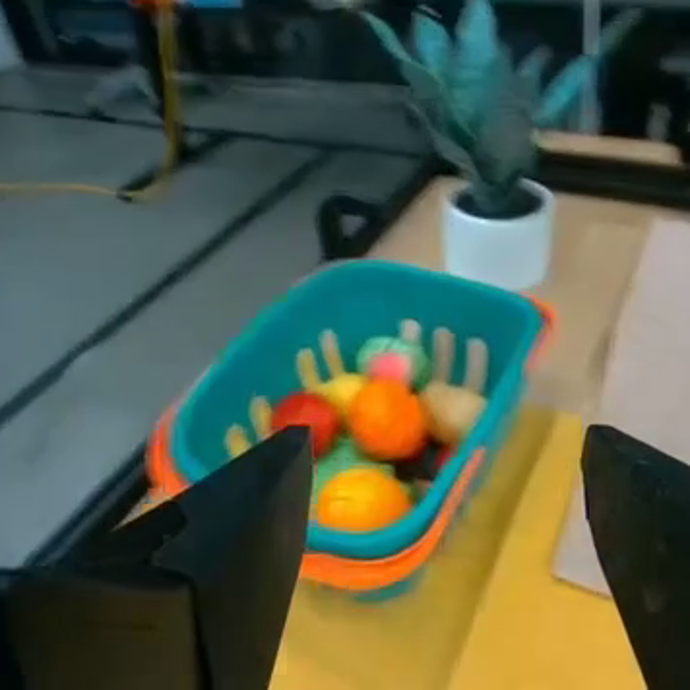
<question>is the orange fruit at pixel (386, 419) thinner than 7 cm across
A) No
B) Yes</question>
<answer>B</answer>
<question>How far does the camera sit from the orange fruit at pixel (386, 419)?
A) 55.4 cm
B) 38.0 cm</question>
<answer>B</answer>
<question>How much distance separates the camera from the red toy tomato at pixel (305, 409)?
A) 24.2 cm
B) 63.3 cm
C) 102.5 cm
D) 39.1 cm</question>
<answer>D</answer>
